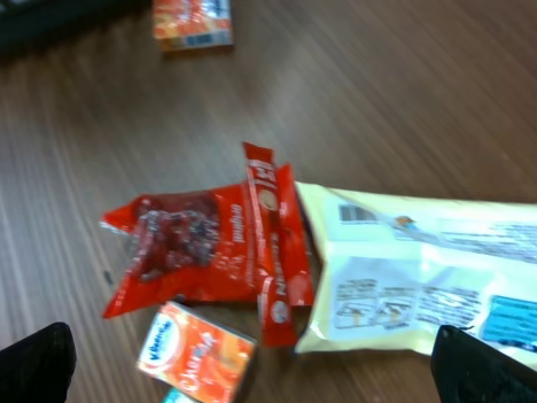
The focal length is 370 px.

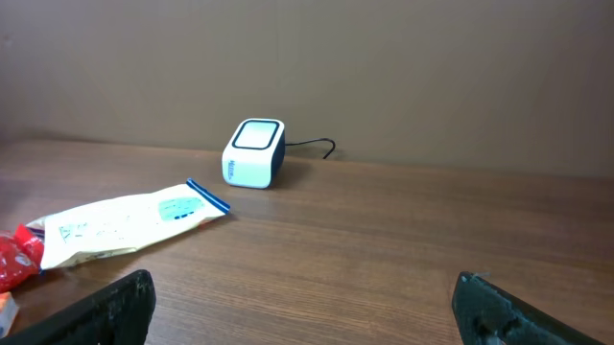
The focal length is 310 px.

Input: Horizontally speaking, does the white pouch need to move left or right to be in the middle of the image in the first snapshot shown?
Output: left
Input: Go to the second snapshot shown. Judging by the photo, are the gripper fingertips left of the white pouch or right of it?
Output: right
